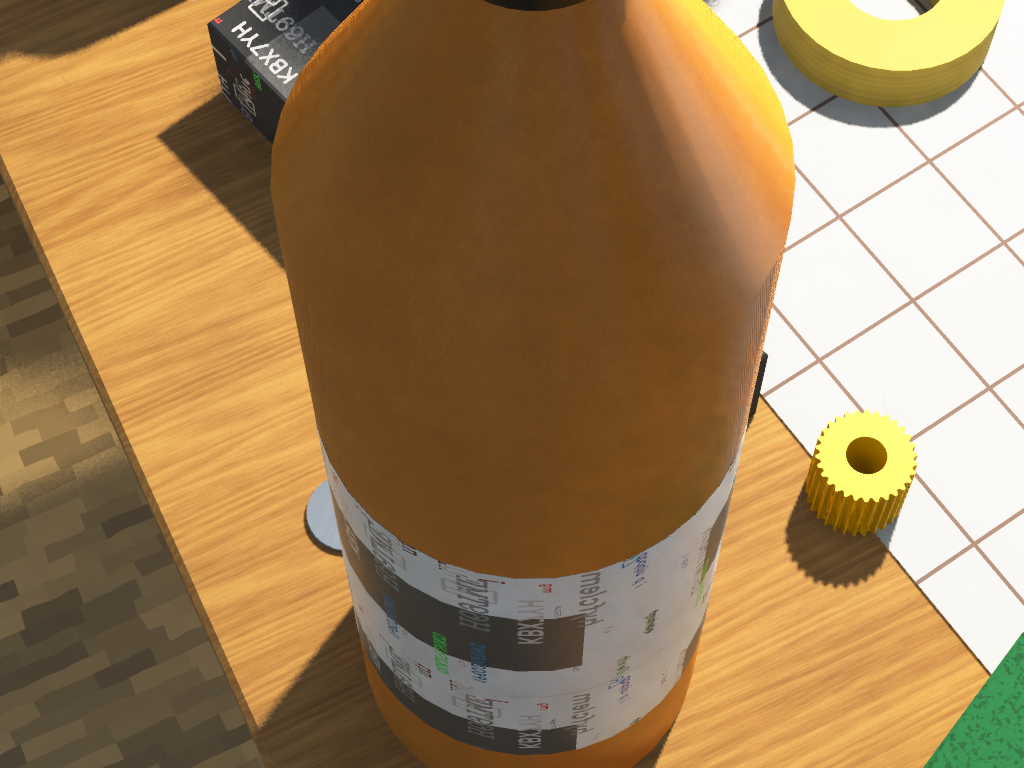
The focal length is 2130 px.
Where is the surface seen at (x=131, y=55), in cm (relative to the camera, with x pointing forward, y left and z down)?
(64.9, 11.6, -10.0)

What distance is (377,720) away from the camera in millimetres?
554

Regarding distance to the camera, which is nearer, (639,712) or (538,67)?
(538,67)

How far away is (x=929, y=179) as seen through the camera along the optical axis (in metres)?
0.626

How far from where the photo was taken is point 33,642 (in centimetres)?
133.6

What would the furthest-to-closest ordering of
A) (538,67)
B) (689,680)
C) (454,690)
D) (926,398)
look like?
(926,398) → (689,680) → (454,690) → (538,67)

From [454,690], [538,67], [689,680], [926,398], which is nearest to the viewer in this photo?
[538,67]

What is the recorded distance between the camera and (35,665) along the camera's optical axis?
1.329 metres

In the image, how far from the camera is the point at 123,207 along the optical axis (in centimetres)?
62.5

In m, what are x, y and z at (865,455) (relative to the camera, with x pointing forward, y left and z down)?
(0.574, -0.095, 0.019)

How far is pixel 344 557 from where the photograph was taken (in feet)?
1.564

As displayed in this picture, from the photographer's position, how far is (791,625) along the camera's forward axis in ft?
1.855

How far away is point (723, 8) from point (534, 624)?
11.25 inches

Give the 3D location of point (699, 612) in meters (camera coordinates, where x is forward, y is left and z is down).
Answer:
(0.488, -0.043, 0.052)

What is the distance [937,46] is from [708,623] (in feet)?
0.616

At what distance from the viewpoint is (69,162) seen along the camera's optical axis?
63.2cm

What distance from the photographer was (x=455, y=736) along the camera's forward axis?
0.508 metres

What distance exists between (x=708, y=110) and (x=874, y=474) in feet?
0.822

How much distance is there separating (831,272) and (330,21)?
16.1 centimetres

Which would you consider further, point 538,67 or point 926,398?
point 926,398

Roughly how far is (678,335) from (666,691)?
0.193 meters

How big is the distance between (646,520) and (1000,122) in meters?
0.288
